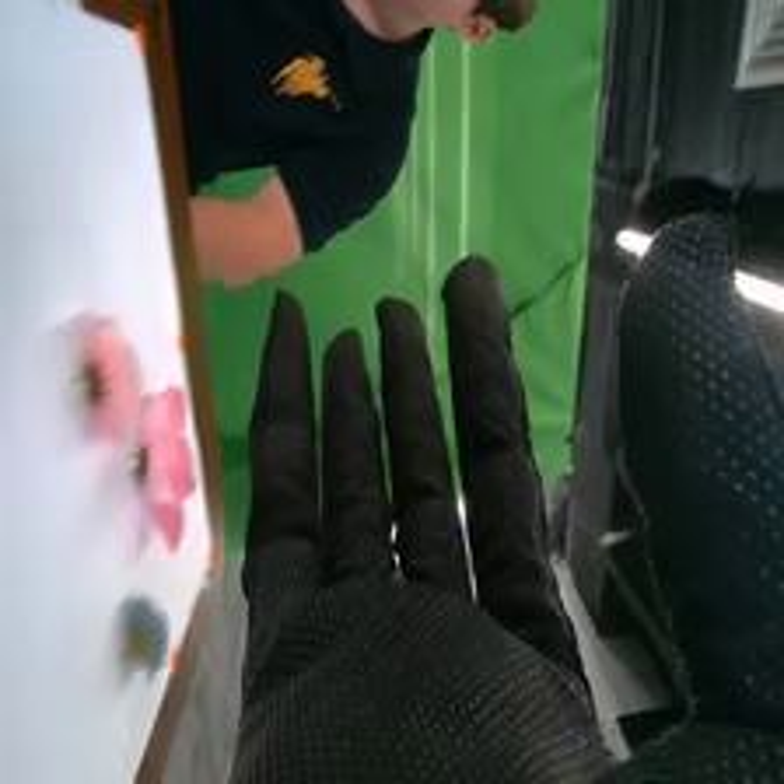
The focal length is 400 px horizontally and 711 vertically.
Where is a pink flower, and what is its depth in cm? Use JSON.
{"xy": [110, 372], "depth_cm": 24.3}
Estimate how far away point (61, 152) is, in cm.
23.8
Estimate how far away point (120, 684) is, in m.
0.28
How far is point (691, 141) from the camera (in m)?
2.05
